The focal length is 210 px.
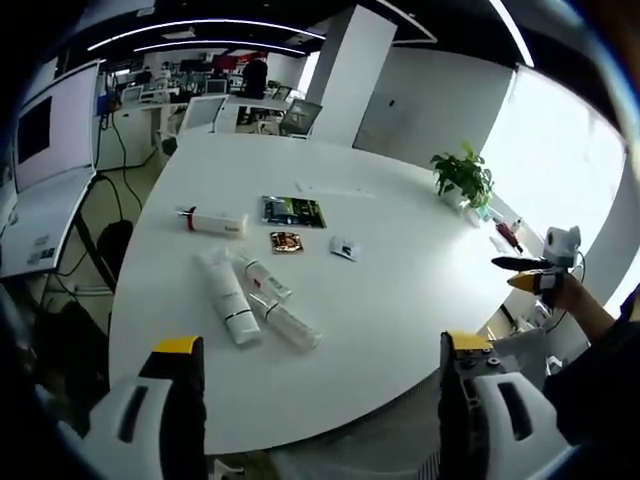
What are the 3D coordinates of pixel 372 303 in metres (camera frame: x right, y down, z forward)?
(0.091, 0.119, 0.378)

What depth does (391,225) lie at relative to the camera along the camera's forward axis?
62.3 cm

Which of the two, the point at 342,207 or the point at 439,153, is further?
the point at 439,153

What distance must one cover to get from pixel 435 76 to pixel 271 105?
2419mm

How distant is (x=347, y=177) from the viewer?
0.816 meters

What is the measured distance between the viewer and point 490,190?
947 mm

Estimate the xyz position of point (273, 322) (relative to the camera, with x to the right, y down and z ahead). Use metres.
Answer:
(-0.073, 0.118, 0.282)

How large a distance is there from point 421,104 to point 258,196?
312.9cm

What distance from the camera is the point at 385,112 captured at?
3.011m

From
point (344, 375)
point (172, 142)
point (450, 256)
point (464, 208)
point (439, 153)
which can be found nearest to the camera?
point (344, 375)

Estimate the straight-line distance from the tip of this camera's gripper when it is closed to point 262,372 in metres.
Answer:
0.185

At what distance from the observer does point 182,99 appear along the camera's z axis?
1535mm

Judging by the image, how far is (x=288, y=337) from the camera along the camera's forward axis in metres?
0.285

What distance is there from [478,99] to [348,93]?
70.86 inches

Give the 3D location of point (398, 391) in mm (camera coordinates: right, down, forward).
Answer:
(116, 236, 252)

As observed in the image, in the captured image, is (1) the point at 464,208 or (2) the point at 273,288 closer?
(2) the point at 273,288

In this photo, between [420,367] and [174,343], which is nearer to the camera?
[174,343]

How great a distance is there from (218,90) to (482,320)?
15.478 feet

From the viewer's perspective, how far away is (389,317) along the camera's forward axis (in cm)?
36.2

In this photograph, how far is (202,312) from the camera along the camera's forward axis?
0.880 feet

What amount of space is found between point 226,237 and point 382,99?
12.407ft

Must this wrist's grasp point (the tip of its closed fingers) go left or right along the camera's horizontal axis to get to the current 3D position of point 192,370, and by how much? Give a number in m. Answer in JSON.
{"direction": "left", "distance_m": 0.053}

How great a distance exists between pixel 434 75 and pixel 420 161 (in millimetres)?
1456

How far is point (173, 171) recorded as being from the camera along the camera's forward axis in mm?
522

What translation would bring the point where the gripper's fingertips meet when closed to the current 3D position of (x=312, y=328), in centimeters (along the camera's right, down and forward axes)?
(-1.5, 8.7, 18.4)

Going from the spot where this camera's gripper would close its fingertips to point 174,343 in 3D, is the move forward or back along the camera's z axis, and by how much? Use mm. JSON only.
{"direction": "back", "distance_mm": 46}

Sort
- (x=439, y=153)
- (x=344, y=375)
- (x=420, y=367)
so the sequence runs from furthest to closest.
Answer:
1. (x=439, y=153)
2. (x=420, y=367)
3. (x=344, y=375)
